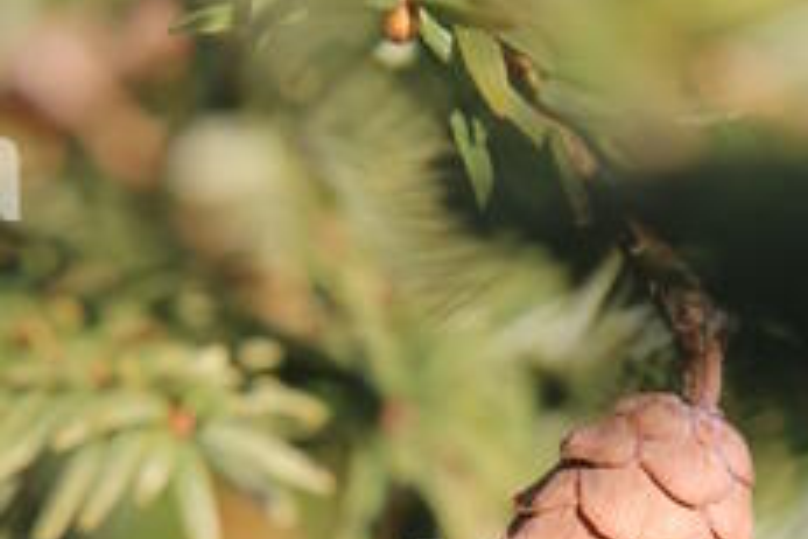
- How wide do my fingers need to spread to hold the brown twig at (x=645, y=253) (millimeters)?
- Roughly 3mm
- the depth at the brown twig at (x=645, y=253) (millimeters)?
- Roughly 232mm
